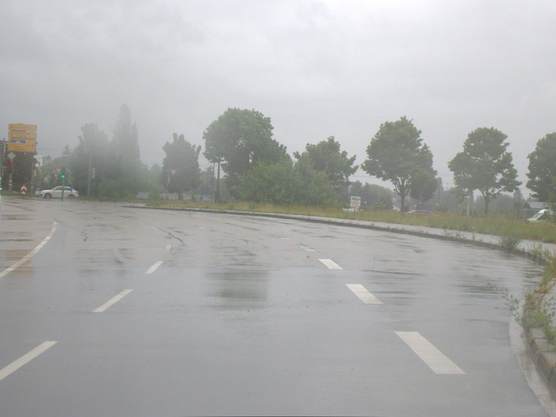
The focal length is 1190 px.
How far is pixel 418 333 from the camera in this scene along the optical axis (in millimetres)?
12696

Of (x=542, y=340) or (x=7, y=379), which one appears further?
(x=542, y=340)

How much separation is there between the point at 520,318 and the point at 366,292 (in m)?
5.45

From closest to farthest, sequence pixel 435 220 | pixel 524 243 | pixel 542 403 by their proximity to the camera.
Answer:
pixel 542 403, pixel 524 243, pixel 435 220

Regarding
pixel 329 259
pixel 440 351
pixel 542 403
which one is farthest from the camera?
pixel 329 259

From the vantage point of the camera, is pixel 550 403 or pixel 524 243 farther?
pixel 524 243

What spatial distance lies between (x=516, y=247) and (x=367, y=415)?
26504 mm

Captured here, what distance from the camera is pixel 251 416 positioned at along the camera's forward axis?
7893 mm

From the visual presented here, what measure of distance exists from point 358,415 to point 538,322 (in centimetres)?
478

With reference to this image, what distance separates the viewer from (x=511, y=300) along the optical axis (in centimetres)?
1260

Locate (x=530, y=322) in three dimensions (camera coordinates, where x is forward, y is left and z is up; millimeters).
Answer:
(12284, -2598, -1168)

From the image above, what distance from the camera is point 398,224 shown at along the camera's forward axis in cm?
4849

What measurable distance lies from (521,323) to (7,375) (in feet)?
18.2

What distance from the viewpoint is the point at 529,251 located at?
1279 inches

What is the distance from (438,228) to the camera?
4387 centimetres

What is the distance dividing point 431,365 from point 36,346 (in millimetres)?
3671

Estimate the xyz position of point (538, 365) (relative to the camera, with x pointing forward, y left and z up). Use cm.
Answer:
(1042, -228, -137)

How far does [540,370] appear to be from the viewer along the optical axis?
10152mm

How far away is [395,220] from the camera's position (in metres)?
54.7

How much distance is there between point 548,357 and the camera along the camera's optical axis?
10.3m

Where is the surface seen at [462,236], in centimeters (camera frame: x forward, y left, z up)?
(4067, -628, -94)

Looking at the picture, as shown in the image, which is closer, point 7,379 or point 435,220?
point 7,379

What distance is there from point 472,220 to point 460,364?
117 ft
